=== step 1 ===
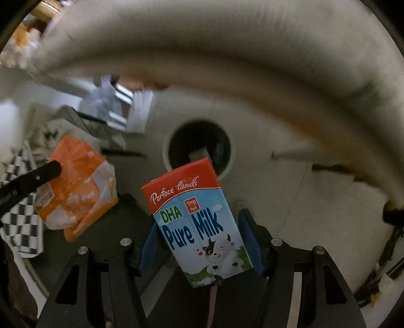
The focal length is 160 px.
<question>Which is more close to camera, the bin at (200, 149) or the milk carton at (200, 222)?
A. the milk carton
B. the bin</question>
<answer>A. the milk carton</answer>
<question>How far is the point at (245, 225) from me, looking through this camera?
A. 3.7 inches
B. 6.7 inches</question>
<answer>A. 3.7 inches</answer>
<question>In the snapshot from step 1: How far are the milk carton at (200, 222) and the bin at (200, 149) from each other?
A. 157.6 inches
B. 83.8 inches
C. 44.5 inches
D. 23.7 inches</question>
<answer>D. 23.7 inches</answer>
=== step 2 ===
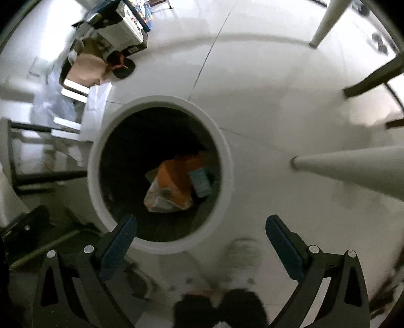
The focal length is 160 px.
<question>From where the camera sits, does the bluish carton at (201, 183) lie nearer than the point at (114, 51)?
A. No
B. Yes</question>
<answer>B. Yes</answer>
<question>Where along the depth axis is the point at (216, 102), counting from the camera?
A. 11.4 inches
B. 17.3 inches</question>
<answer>B. 17.3 inches</answer>
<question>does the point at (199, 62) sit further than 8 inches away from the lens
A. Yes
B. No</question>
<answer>A. Yes</answer>
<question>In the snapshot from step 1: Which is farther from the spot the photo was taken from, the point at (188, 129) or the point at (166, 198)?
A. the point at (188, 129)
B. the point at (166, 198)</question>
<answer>A. the point at (188, 129)</answer>
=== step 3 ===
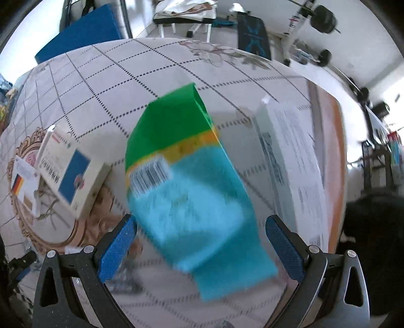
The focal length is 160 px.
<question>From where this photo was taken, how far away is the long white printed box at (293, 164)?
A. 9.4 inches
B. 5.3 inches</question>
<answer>B. 5.3 inches</answer>
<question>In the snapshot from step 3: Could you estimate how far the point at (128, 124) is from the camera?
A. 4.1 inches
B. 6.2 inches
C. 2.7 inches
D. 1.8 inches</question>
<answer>B. 6.2 inches</answer>
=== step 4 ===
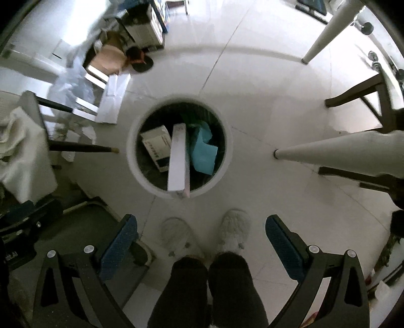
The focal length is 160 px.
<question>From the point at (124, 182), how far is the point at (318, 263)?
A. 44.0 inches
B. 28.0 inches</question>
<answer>B. 28.0 inches</answer>
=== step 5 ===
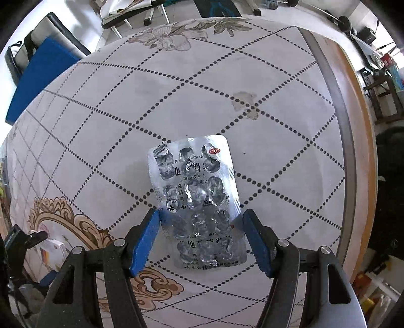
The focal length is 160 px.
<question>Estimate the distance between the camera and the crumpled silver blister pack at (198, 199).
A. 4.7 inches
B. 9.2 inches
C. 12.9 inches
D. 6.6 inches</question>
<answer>A. 4.7 inches</answer>
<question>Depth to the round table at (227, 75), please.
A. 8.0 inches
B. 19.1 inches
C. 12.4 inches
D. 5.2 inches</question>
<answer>D. 5.2 inches</answer>
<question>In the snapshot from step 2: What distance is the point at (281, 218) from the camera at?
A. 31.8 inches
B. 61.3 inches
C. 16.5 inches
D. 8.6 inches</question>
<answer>C. 16.5 inches</answer>
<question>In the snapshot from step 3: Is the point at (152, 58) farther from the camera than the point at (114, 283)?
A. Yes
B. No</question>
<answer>A. Yes</answer>
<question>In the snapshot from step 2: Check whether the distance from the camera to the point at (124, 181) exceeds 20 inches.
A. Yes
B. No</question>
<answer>B. No</answer>
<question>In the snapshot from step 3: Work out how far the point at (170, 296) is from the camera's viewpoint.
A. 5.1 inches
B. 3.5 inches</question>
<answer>A. 5.1 inches</answer>
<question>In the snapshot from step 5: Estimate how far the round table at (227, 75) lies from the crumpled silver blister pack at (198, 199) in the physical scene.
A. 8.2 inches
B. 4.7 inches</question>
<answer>B. 4.7 inches</answer>
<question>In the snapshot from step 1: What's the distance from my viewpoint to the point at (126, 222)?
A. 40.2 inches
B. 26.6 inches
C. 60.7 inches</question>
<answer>B. 26.6 inches</answer>
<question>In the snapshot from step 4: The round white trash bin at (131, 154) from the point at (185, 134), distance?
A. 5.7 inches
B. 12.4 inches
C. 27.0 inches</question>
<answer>A. 5.7 inches</answer>
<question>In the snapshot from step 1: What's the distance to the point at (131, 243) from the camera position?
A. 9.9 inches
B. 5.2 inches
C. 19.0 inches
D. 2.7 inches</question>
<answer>D. 2.7 inches</answer>
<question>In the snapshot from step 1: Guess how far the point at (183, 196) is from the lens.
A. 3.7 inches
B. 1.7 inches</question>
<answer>A. 3.7 inches</answer>
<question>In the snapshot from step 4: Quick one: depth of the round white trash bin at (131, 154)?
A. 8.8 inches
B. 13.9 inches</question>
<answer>B. 13.9 inches</answer>
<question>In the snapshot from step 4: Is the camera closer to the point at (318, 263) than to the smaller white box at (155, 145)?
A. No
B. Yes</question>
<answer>B. Yes</answer>
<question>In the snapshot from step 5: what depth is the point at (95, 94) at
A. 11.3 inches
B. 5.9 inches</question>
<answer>B. 5.9 inches</answer>
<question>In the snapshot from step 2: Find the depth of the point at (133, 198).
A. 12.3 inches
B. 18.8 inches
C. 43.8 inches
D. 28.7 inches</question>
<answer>A. 12.3 inches</answer>
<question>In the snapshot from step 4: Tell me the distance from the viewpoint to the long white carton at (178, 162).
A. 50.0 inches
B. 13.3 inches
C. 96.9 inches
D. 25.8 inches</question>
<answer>B. 13.3 inches</answer>
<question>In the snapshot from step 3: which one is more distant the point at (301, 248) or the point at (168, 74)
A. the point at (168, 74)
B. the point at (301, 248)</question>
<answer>A. the point at (168, 74)</answer>
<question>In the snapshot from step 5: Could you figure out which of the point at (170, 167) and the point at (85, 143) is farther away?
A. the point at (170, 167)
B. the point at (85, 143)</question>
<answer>B. the point at (85, 143)</answer>
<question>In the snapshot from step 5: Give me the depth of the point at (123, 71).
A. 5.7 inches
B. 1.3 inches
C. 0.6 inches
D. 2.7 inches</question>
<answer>A. 5.7 inches</answer>
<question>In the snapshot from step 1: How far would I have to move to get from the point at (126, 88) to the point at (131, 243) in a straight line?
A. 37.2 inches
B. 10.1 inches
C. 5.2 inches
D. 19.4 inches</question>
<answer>A. 37.2 inches</answer>
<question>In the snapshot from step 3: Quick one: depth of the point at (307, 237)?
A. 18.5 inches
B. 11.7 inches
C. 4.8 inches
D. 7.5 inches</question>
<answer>C. 4.8 inches</answer>
